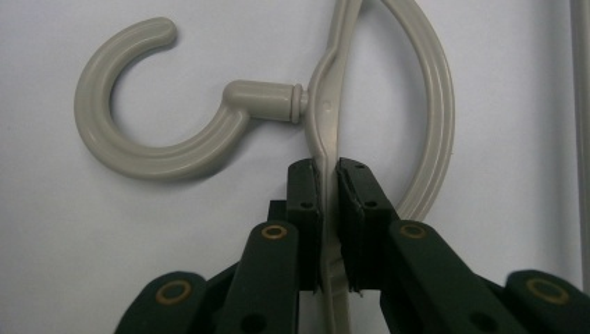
**The surface at (395,39) closer than the surface at (394,219)? Answer yes or no.**
no

**Tell me how far it is between the surface at (260,16) and the surface at (395,39). Measure in cm.**
5.6 centimetres

**Between the surface at (260,16) and the surface at (107,269), which is nearer the lens?**
the surface at (107,269)

**What depth would a depth sensor at the camera report for the surface at (351,67) in cm?**
11.9 centimetres

**Has the surface at (121,192) got more than 30 centimetres of space between it and the camera? Answer yes or no.**
no

